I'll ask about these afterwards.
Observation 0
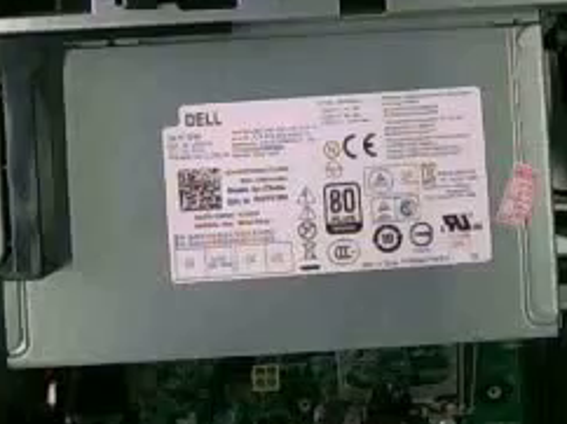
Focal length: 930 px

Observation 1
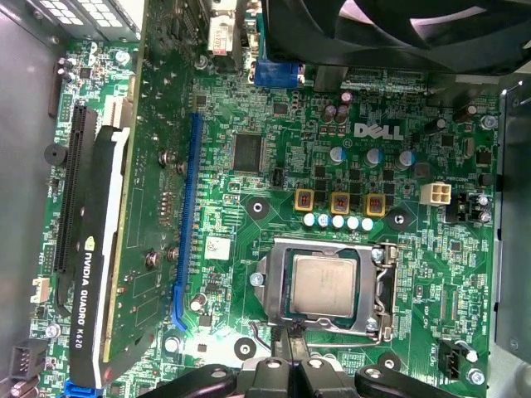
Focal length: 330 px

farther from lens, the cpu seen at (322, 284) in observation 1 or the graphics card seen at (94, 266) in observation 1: the cpu
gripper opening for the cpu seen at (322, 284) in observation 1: 3.1 cm
